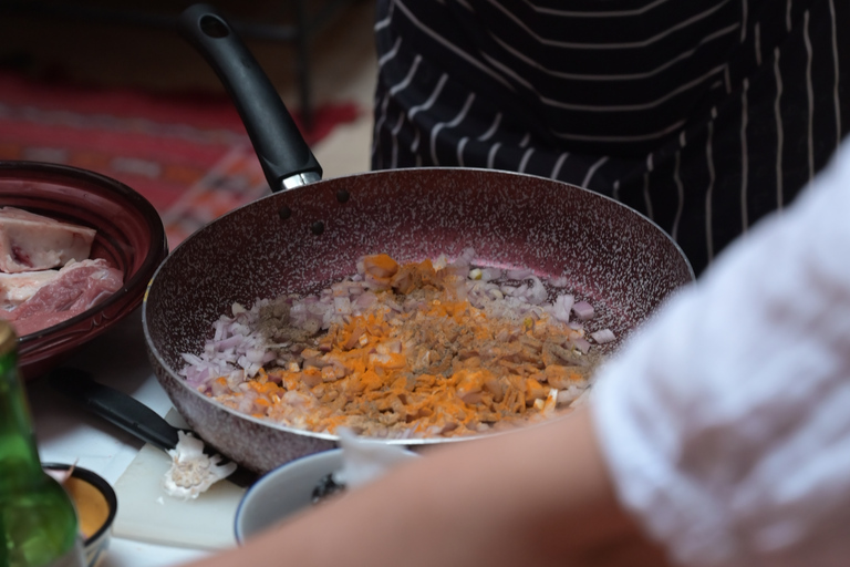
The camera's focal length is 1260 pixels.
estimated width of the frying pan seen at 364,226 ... 27.1 centimeters
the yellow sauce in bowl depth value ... 53.4 centimeters
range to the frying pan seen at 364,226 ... 77.3 centimeters
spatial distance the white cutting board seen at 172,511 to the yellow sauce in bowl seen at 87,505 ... 4.7 centimeters
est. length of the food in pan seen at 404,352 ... 22.3 centimeters
